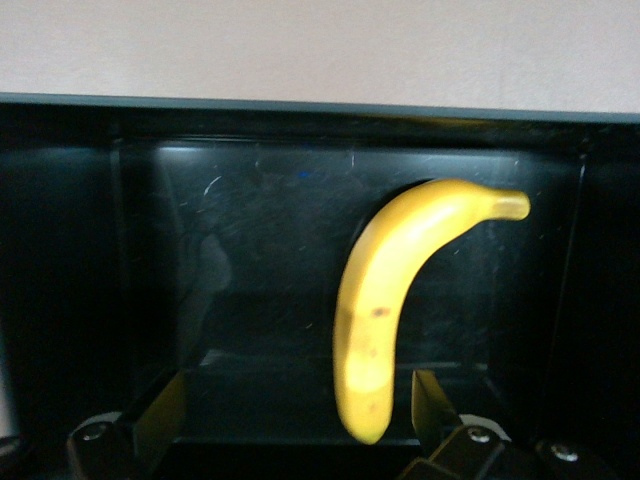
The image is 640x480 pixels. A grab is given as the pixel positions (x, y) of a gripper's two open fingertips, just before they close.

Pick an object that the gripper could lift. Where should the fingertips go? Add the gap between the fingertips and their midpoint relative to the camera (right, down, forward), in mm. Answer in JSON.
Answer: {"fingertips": [[326, 259], [411, 304]], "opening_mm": 63, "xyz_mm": [30, 24, 250]}

